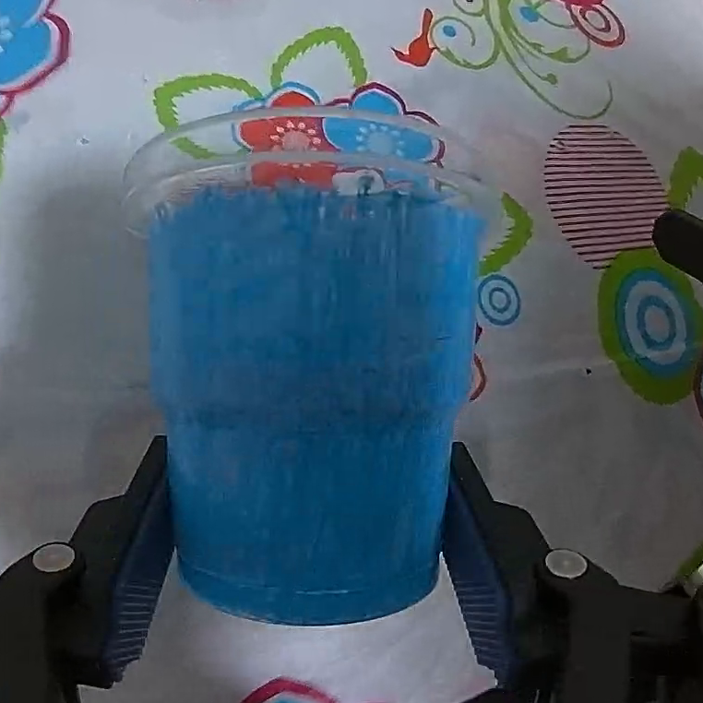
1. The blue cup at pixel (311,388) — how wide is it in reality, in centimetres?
The width of the blue cup at pixel (311,388) is 5.6 centimetres.
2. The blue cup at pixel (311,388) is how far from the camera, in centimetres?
The depth of the blue cup at pixel (311,388) is 8.6 centimetres.
